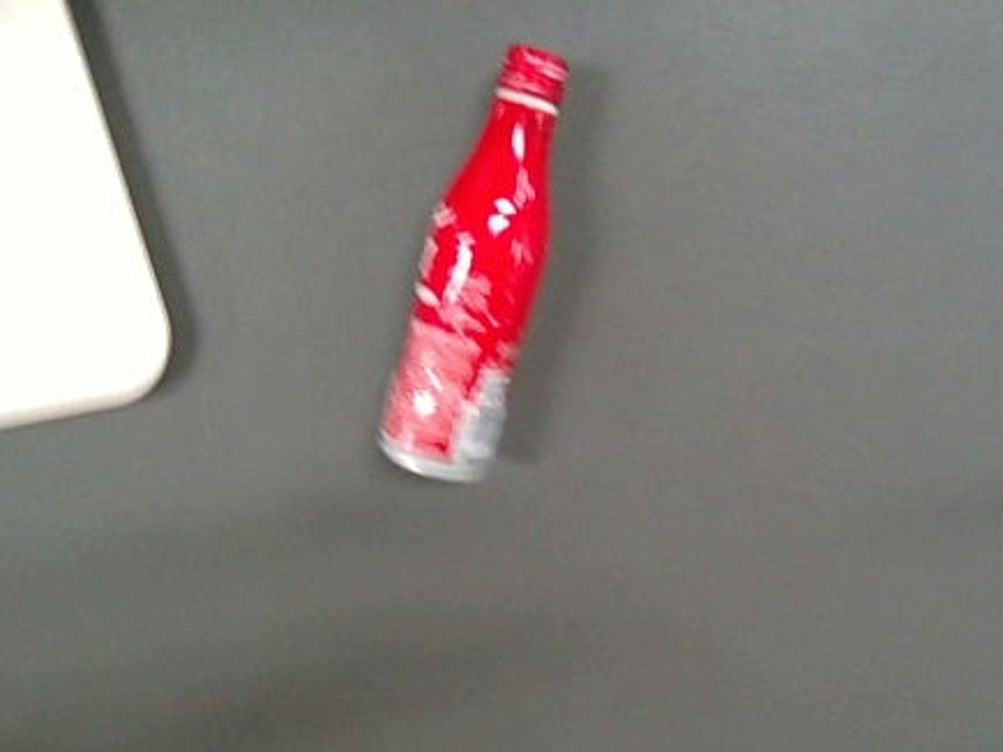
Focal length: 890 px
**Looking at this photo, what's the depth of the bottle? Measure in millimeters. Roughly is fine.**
376

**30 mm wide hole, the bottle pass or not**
Nope

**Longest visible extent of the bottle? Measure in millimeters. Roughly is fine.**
186

